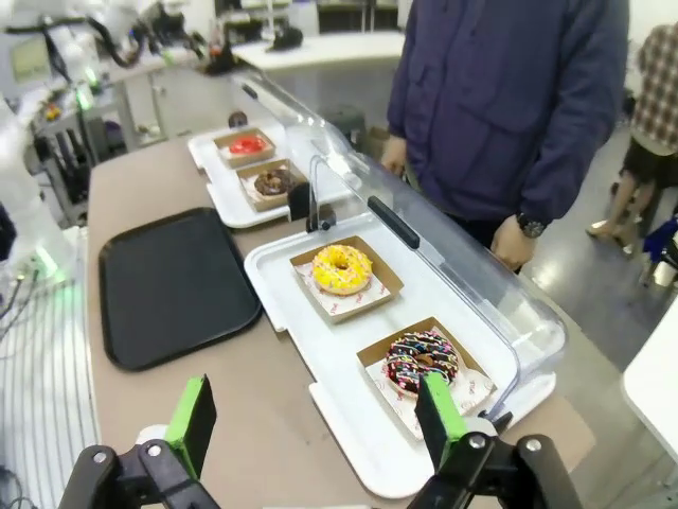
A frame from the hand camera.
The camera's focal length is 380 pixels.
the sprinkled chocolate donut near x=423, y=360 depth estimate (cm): 46.9
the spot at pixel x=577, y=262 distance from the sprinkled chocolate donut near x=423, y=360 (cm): 182.9
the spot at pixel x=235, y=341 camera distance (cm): 52.9
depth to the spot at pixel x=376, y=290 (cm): 59.6
